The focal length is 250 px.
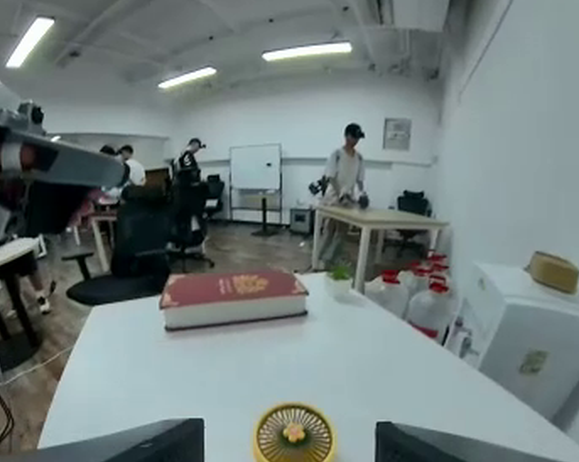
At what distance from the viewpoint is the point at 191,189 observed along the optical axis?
2.73 meters

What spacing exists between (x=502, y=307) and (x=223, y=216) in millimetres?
6024

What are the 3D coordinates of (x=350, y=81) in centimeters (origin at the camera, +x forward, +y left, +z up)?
(454.4, -107.9, 275.5)

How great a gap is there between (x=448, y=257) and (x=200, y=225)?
2643 mm

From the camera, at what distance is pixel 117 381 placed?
0.899 ft

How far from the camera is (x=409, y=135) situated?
4.34 m

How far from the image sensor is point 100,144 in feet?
16.27

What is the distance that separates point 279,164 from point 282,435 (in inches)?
207.86

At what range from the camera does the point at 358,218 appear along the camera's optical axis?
2.12 meters

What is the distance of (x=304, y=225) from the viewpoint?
4.91 meters

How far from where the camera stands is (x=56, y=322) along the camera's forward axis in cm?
174.4

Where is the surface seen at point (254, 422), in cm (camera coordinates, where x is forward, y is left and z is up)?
(23.4, 4.1, -21.3)

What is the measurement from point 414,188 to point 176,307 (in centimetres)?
481.0

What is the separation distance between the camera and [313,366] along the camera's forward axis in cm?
33.4

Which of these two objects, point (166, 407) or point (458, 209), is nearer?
point (166, 407)

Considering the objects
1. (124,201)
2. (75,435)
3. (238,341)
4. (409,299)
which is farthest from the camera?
(124,201)

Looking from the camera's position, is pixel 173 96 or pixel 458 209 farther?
pixel 173 96

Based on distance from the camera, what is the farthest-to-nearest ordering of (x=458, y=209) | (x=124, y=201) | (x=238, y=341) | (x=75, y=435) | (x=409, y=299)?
(x=458, y=209) → (x=124, y=201) → (x=409, y=299) → (x=238, y=341) → (x=75, y=435)

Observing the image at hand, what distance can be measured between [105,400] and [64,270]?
13.704 ft

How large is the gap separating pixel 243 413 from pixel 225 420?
2.4 centimetres

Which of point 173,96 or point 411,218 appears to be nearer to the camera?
point 411,218

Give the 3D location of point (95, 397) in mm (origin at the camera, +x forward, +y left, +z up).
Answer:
(241, 261, -204)

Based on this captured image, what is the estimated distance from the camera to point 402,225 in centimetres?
209.7
